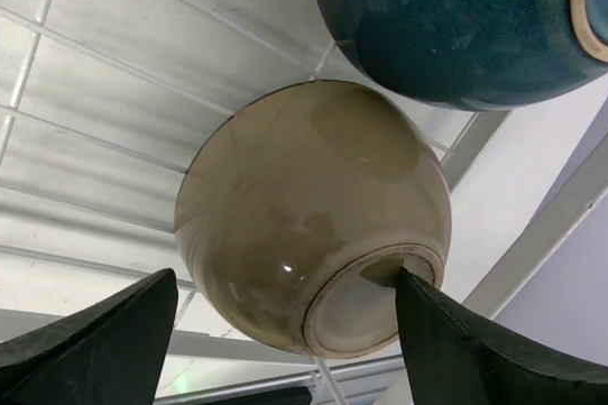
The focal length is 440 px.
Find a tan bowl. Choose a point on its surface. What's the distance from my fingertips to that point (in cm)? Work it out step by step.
Where the fingertips would meet: pixel (283, 281), depth: about 14.9 cm
Tan bowl: pixel (314, 194), depth: about 13.2 cm
Forward = object depth - fingertip depth = 13.2 - 14.9 = -1.7 cm
Right of the fingertips: about 1.0 cm
Down from the fingertips: about -2.8 cm
Total distance = sqrt(forward^2 + right^2 + down^2) = sqrt((-1.7)^2 + 1.0^2 + (-2.8)^2) = 3.4 cm
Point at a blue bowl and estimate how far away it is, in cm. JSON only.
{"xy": [476, 35], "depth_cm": 11.0}
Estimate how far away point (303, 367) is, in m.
0.345
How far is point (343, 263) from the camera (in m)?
0.131
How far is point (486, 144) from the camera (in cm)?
19.8
